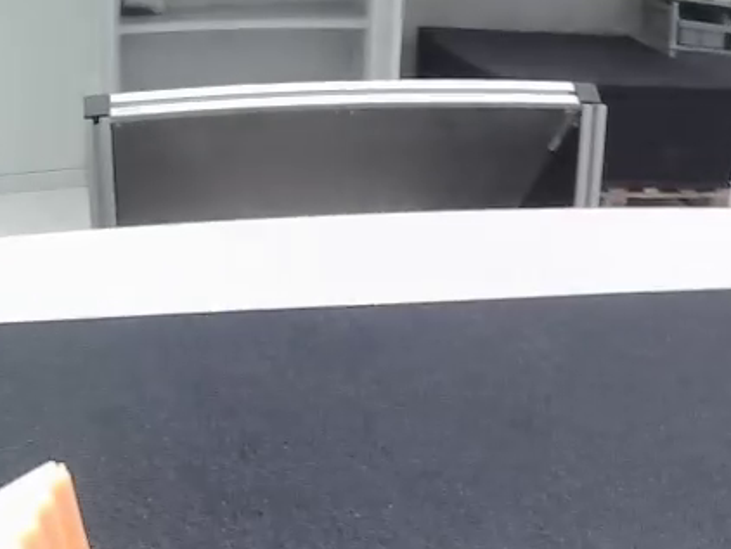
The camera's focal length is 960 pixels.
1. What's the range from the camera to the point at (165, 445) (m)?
0.631
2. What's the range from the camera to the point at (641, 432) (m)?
0.668
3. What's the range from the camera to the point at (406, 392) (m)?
0.709
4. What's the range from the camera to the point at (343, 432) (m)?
0.657
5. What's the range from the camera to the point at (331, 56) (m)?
3.761
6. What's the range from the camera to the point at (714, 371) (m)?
0.757
